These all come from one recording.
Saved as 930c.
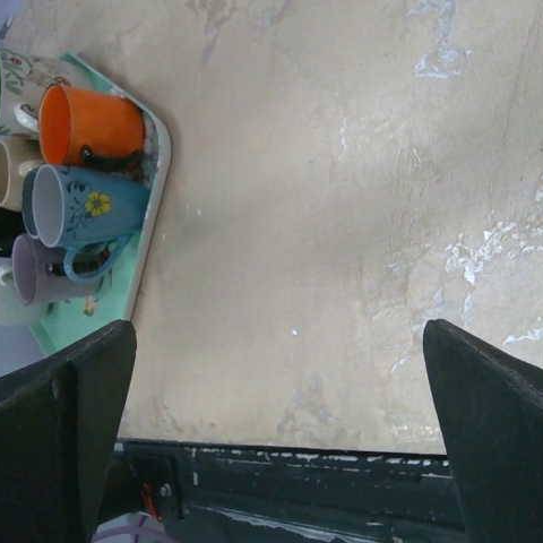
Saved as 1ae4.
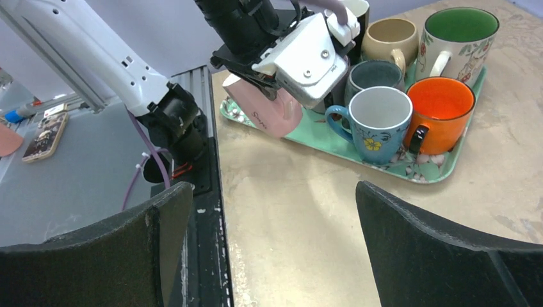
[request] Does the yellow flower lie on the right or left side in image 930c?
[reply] Left.
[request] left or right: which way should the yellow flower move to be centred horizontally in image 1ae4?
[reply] Left.
